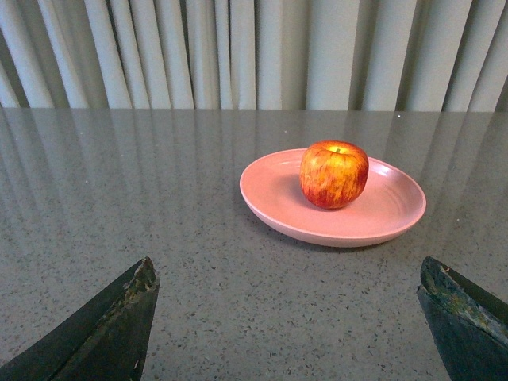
Does the direction the gripper faces take it within 3.9 cm of the apple?
=> no
Project the fingertip-to-apple vector onto the approach axis: how long is it in cm? Digits only.
=> 19.6
Does the end effector need a leftward or rightward shift to align with the plate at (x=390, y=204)?
=> right
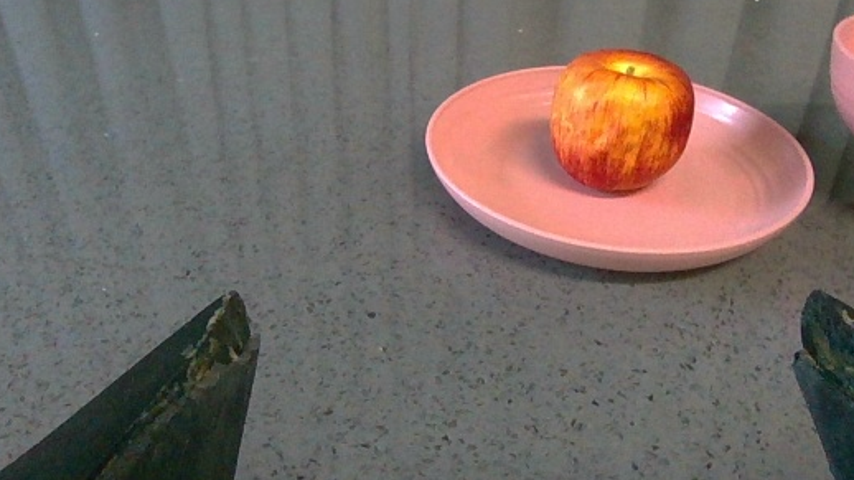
Project the fingertip-to-plate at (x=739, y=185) vector onto the approach axis: how long is it in cm? Digits only.
=> 21.0
Does the end effector need a leftward or rightward shift to align with the apple?
=> right
